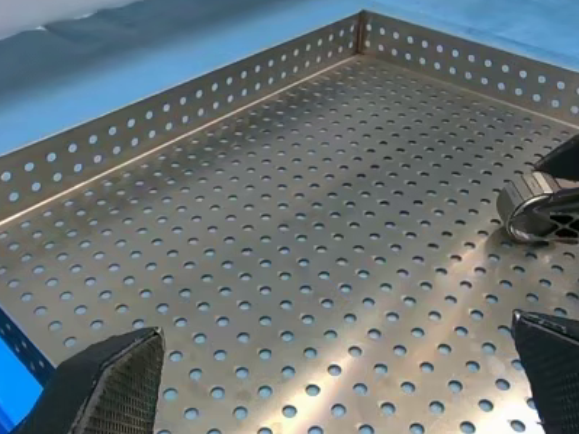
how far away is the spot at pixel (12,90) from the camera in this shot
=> Depth: 48.4 centimetres.
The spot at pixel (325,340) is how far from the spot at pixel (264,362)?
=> The distance is about 3.2 centimetres.
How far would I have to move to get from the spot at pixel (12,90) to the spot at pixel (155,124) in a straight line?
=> Around 16.5 centimetres, point to point.
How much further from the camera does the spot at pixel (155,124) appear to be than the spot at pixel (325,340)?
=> 13.3 centimetres more distance.
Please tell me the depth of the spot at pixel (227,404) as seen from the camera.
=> Close to 24.2 centimetres.
